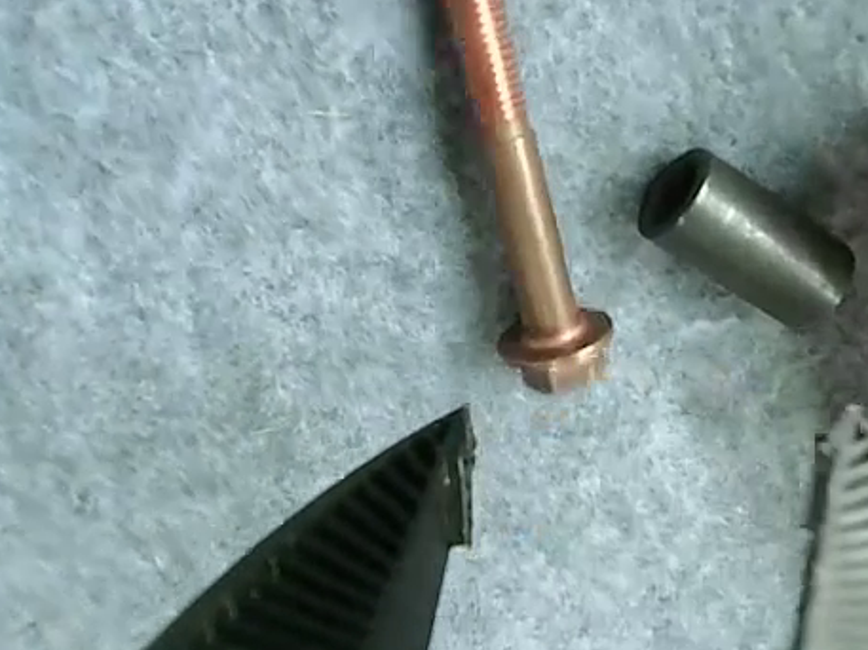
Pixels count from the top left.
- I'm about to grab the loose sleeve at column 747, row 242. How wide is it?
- 1.7 cm.
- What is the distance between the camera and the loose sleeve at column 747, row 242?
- 14.2 cm.
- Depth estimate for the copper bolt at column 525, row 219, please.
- 14.3 cm.
